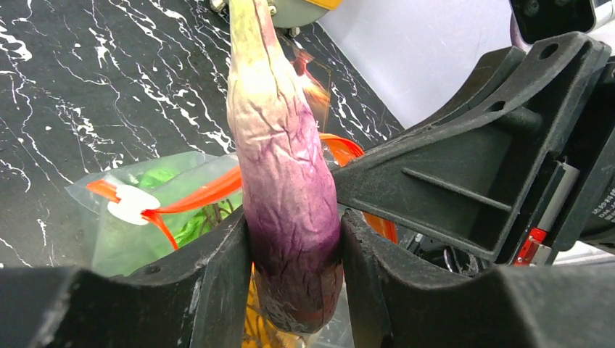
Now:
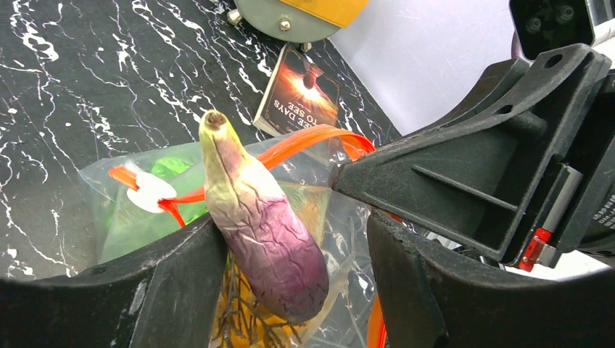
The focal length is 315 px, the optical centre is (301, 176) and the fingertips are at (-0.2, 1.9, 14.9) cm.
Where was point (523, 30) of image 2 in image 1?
[521, 12]
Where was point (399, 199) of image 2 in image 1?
[389, 203]
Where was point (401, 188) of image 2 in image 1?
[391, 192]
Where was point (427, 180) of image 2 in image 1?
[418, 182]
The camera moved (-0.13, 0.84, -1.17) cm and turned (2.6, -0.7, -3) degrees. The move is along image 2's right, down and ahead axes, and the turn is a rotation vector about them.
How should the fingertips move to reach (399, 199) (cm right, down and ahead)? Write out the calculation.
In image 1: (389, 203)
Lens distortion: small
Without the rotation = (389, 203) rotated by (-2.6, 0.7, 3) degrees = (392, 222)
Shift in y = 222 - 199 = 23 px
Pixels from centre = 222 - 176 = 46 px
Depth = (focal length × move down - pixels from centre × move ahead) / shift = (315 × 0.84 - 46 × (-1.17)) / 23 = (264.6 - (-53.82)) / 23 = 318.42 / 23 = 13.8 cm
Right of the camera = (x - centre x) × depth / focal length = (399 - 301) × 13.8 / 315 = 4.3 cm
Down from the camera = (y - centre y) × depth / focal length = (199 - 176) × 13.8 / 315 = 1.0 cm
Offset = (right, down, depth) - fingertips = (4.3, 1.0, 13.8) - (-0.2, 1.9, 14.9) = (4.5, -0.9, -1.1) cm
Between the fingers? maybe
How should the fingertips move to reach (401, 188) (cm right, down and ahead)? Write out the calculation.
In image 1: (391, 192)
Lens distortion: small
Without the rotation = (391, 192) rotated by (-2.6, 0.7, 3) degrees = (394, 211)
Shift in y = 211 - 188 = 23 px
Pixels from centre = 211 - 176 = 35 px
Depth = (focal length × move down - pixels from centre × move ahead) / shift = (315 × 0.84 - 35 × (-1.17)) / 23 = (264.6 - (-40.95)) / 23 = 305.55 / 23 = 13.3 cm
Right of the camera = (x - centre x) × depth / focal length = (401 - 301) × 13.3 / 315 = 4.2 cm
Down from the camera = (y - centre y) × depth / focal length = (188 - 176) × 13.3 / 315 = 0.5 cm
Offset = (right, down, depth) - fingertips = (4.2, 0.5, 13.3) - (-0.2, 1.9, 14.9) = (4.4, -1.4, -1.6) cm
Between the fingers? no
